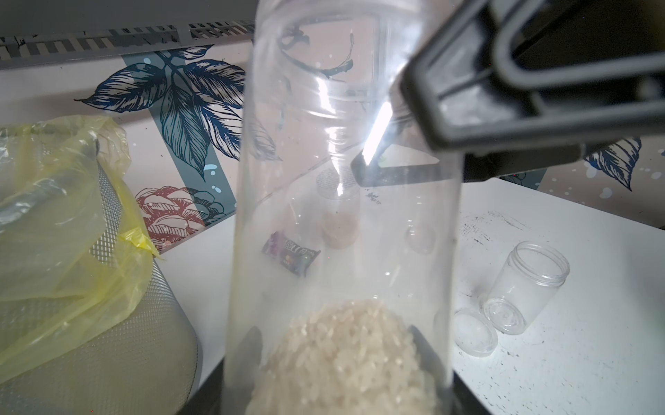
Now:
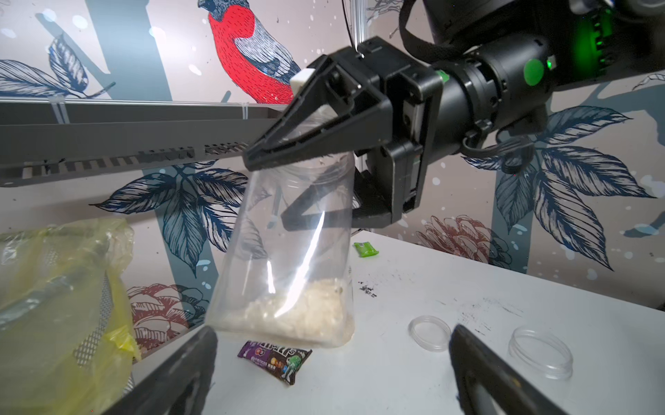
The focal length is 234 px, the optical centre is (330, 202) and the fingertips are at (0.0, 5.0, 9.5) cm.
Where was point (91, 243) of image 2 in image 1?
[75, 143]
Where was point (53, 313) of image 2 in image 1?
[52, 216]
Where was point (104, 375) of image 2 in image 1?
[128, 269]
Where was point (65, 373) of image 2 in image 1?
[87, 268]
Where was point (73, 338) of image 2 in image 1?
[84, 239]
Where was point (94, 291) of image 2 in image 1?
[91, 194]
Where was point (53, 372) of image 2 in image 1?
[73, 268]
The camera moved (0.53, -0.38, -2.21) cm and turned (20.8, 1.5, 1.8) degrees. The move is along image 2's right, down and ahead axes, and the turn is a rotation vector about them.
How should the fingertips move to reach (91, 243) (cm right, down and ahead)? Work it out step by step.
Match in image 1: (75, 143)
Lens distortion: small
With the camera's turn undone = (75, 143) rotated by (-20.8, -1.5, -1.8) degrees = (66, 237)
Shift in x = 66 − 91 = -25 px
Pixels from centre = 66 − 330 = -264 px
Depth = (focal length × move right − pixels from centre × move ahead) ÷ shift = (234 × 0.53 − (-264) × (-2.21)) ÷ (-25) = (124.02 − 583.44) ÷ (-25) = -459.42 ÷ (-25) = 18.4 cm
Right of the camera ≈ -18.9 cm
Down from the camera ≈ 3.0 cm
From the fingertips = (right, down, depth) − fingertips = (-18.9, 3.0, 18.4) − (0.0, 5.0, 9.5) = (-18.9, -2.0, 8.9) cm
If I closed now, would that point be between the fingertips? no
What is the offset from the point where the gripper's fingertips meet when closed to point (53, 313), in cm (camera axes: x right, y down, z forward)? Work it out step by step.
Match in image 1: (52, 216)
Lens distortion: small
With the camera's turn undone = (52, 216) rotated by (-20.8, -1.5, -1.8) degrees = (8, 320)
Shift in x = 8 − 53 = -45 px
Pixels from centre = 8 − 330 = -322 px
Depth = (focal length × move right − pixels from centre × move ahead) ÷ shift = (234 × 0.53 − (-322) × (-2.21)) ÷ (-45) = (124.02 − 711.62) ÷ (-45) = -587.6 ÷ (-45) = 13.1 cm
Right of the camera ≈ -15.6 cm
Down from the camera ≈ 5.8 cm
From the fingertips = (right, down, depth) − fingertips = (-15.6, 5.8, 13.1) − (0.0, 5.0, 9.5) = (-15.6, 0.8, 3.6) cm
If I closed now, would that point be between the fingertips? no
